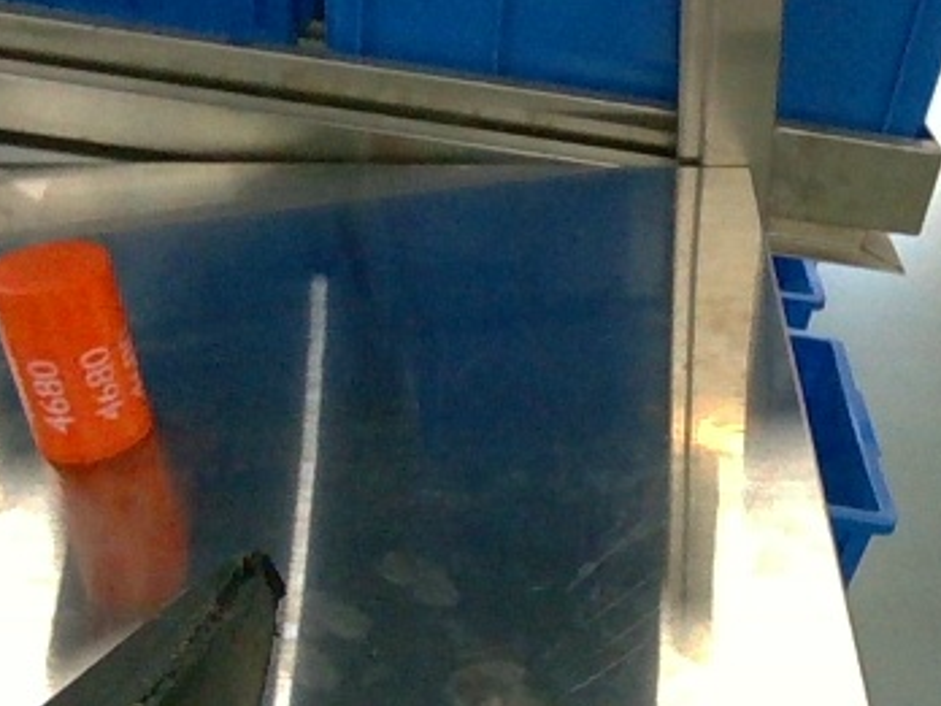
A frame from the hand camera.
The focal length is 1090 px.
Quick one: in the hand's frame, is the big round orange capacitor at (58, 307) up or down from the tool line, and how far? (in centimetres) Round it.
13 centimetres down.
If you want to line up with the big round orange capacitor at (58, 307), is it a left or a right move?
Left.
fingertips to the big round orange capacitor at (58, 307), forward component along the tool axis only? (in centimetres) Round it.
29 centimetres.
